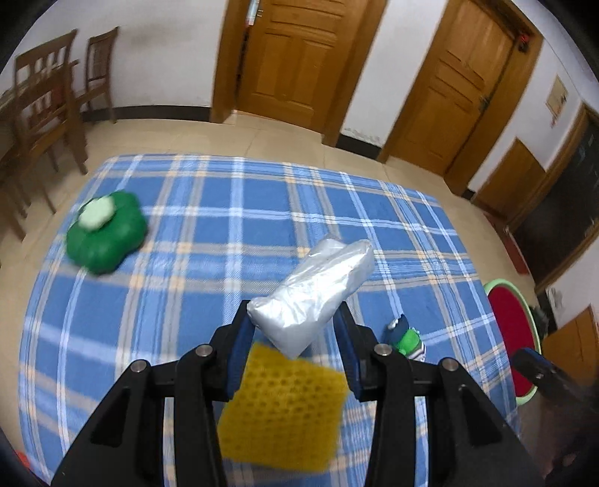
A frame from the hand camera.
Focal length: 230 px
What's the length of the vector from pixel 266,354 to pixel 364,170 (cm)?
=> about 158.6 cm
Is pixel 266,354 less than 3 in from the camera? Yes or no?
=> no
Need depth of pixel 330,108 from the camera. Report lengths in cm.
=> about 155.4 cm
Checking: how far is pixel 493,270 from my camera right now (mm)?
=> about 1247 mm
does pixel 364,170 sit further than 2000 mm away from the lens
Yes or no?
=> no
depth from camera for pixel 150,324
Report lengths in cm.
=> about 14.4 cm
